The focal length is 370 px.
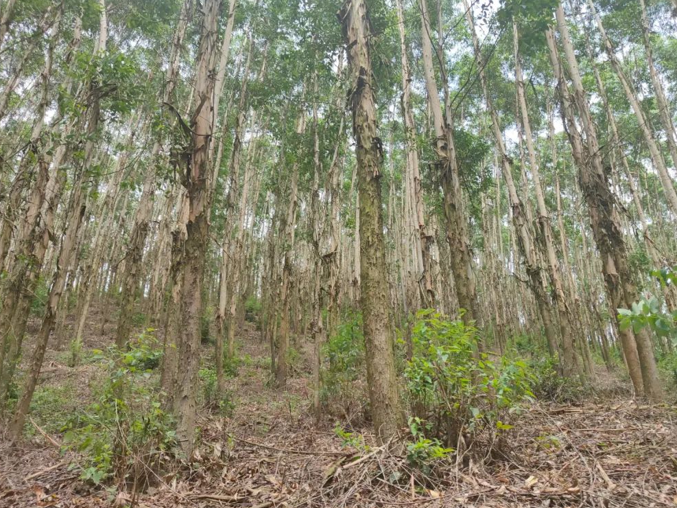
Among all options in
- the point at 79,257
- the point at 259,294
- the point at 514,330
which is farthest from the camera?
the point at 259,294

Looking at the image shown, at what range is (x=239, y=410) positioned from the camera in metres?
7.03

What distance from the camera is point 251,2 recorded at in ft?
40.4

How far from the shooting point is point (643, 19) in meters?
11.0

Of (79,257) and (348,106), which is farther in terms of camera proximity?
(79,257)

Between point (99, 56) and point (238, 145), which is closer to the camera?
point (99, 56)

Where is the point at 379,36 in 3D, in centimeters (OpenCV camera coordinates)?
(97, -507, 887)

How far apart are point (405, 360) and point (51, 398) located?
6588mm

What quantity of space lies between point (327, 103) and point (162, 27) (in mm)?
4341

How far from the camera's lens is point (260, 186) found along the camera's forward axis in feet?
63.2

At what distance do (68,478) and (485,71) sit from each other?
1339 centimetres

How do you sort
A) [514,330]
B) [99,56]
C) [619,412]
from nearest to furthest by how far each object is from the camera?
[619,412] → [99,56] → [514,330]

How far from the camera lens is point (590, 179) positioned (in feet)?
20.6

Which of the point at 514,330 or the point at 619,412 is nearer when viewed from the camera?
the point at 619,412

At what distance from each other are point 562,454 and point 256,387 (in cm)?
763

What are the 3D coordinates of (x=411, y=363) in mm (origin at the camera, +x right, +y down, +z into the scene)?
(708, 1064, 3596)

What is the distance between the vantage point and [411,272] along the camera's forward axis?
44.2 ft

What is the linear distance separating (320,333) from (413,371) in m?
3.62

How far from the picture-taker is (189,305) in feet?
12.8

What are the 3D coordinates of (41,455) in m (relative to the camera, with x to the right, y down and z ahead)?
(-3.51, 2.39, 4.49)

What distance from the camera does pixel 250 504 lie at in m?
2.79

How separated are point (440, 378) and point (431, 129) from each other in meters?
8.48

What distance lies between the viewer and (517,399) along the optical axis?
3566 millimetres
